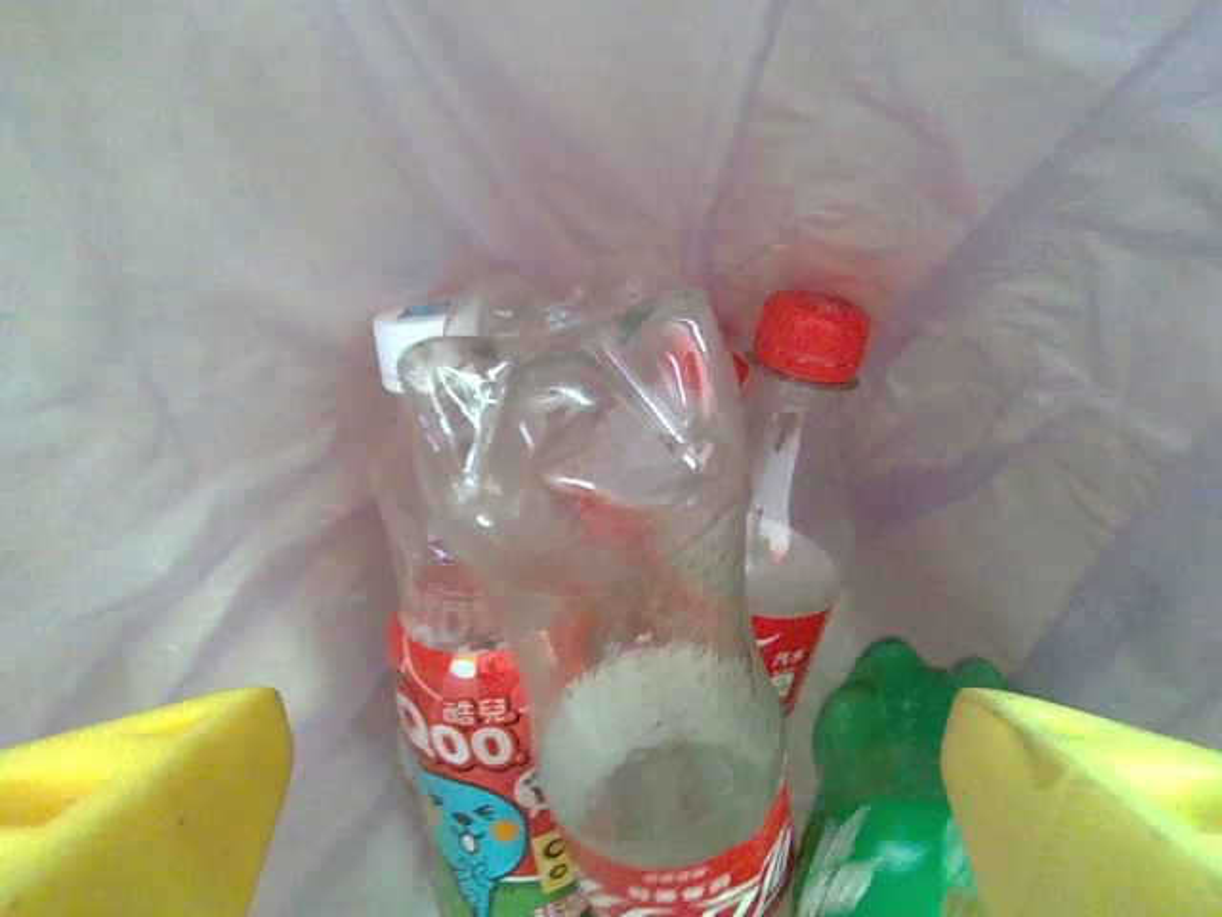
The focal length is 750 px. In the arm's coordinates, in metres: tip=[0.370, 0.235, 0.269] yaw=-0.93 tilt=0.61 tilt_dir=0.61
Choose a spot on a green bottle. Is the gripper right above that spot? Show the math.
Green bottle: at (888, 803)
Spot straight below the gripper: (609, 664)
Offset right in the picture ≈ 0.066 m
Offset up in the picture ≈ -0.035 m
Picture right, in the arm's axes = (cos(yaw), sin(yaw)) = (cos(-0.93), sin(-0.93)) = (0.598, -0.802)
Picture up, in the arm's axes = (-sin(yaw), cos(yaw)) = (0.802, 0.598)
Move = offset right · picture right + offset up · picture up = 0.066 · (0.598, -0.802) + (-0.035) · (0.802, 0.598) = (0.011, -0.074) m
Goal = tip + move = (0.370, 0.235) + (0.011, -0.074) = (0.381, 0.161) m
Distance to move = √(0.011² + (-0.074)²) = 0.075 m
Lined up (within 0.02 m)? 0.075 ≥ 0.02, so no
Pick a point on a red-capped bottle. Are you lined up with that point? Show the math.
Red-capped bottle: at (802, 476)
Spot straight below the gripper: (609, 664)
Offset right in the picture ≈ 0.060 m
Offset up in the picture ≈ 0.047 m
Picture right, in the arm's axes = (cos(yaw), sin(yaw)) = (cos(-0.93), sin(-0.93)) = (0.598, -0.802)
Picture up, in the arm's axes = (-sin(yaw), cos(yaw)) = (0.802, 0.598)
Move = offset right · picture right + offset up · picture up = 0.060 · (0.598, -0.802) + 0.047 · (0.802, 0.598) = (0.074, -0.020) m
Goal = tip + move = (0.370, 0.235) + (0.074, -0.020) = (0.444, 0.215) m
Distance to move = √(0.074² + (-0.020)²) = 0.077 m
Lined up (within 0.02 m)? 0.077 ≥ 0.02, so no
